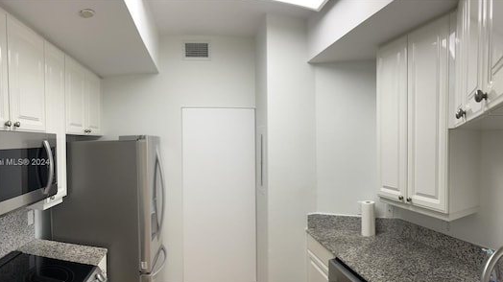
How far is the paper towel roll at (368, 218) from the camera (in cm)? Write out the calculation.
Edge pixels: (367, 200), (368, 237)
Real size ~ 29.5 cm
Size in pixels = sqrt((368 - 367)**2 + (237 - 200)**2) = 37 px
Focal length ~ 290 px
Distance from the camera = focal length * real size / size in pixels = 290 * 29.5 / 37 = 231.2 cm
